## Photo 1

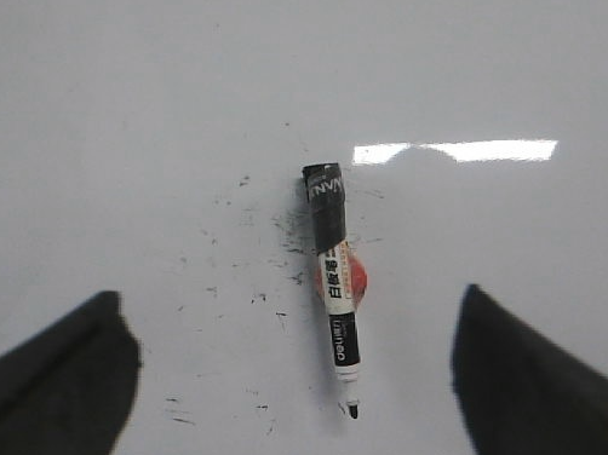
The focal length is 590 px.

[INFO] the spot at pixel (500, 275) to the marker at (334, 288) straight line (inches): 3.9
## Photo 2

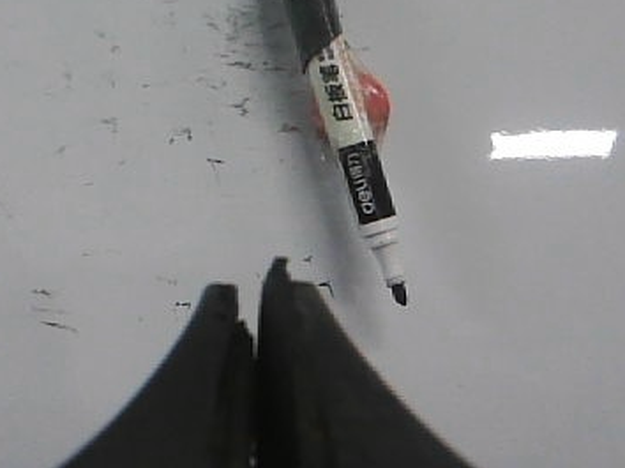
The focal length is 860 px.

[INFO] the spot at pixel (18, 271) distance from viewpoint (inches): 12.8
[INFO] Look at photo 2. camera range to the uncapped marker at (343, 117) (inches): 12.1
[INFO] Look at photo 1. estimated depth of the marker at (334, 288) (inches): 12.7
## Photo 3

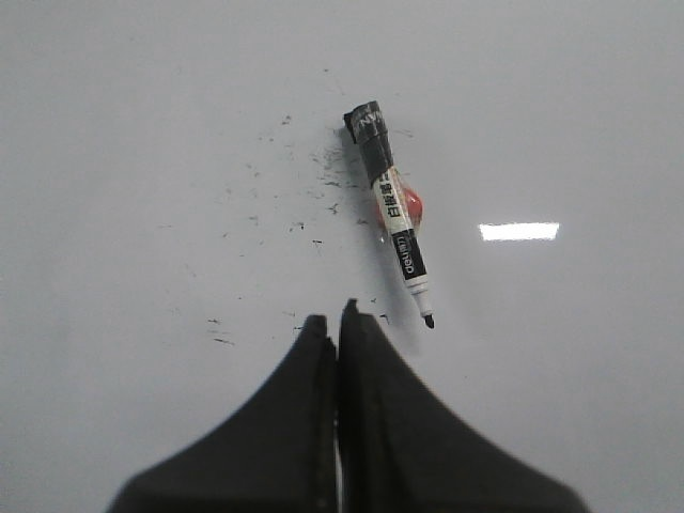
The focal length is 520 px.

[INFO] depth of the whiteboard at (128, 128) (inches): 13.5
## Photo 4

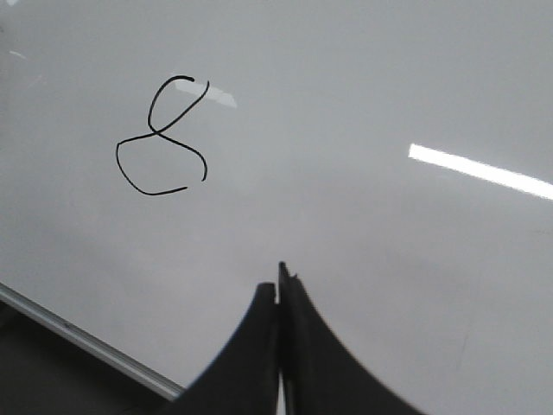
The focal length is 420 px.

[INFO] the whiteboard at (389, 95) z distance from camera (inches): 13.0
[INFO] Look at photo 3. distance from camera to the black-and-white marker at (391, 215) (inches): 12.1
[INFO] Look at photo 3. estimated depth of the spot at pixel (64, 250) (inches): 13.2
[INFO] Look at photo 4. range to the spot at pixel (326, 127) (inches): 13.8
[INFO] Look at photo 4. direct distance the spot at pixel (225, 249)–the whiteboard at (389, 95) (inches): 7.5
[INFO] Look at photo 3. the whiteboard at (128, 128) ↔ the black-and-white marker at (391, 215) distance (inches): 7.1
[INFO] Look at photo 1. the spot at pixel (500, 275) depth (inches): 13.6
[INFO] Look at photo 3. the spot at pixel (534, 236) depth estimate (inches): 13.0
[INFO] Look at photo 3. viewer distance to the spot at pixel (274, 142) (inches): 13.3
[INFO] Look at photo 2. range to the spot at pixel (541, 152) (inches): 13.1
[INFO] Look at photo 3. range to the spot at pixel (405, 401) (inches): 3.2
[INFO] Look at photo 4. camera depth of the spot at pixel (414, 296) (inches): 12.9
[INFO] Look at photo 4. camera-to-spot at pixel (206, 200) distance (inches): 15.5
